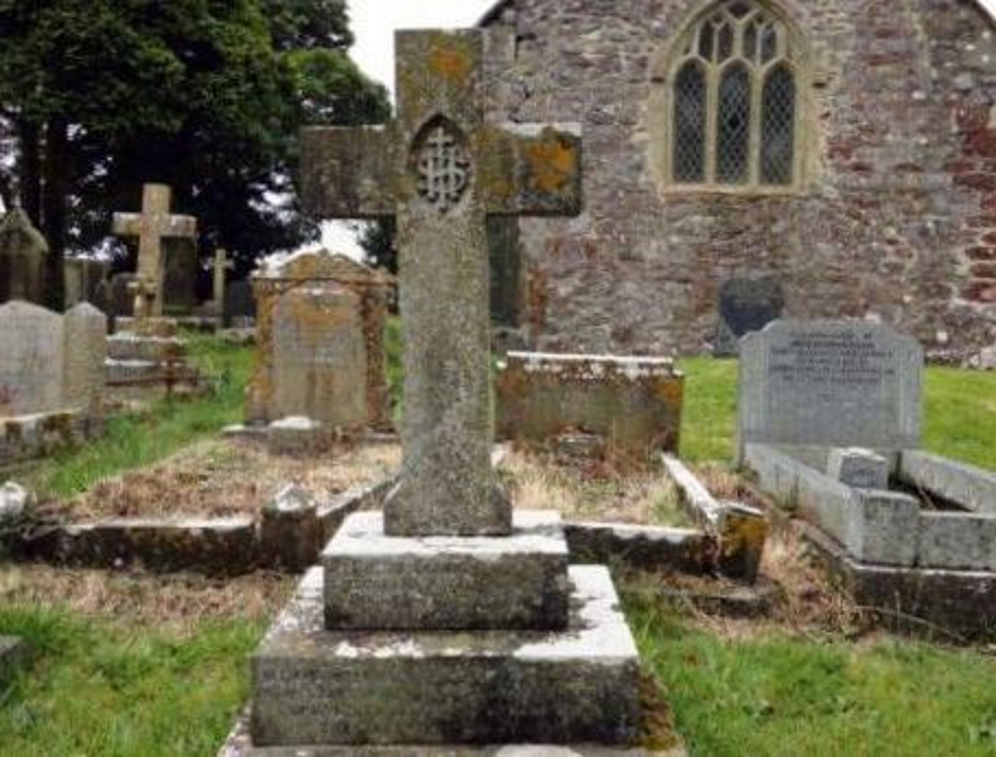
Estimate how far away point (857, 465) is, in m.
6.570
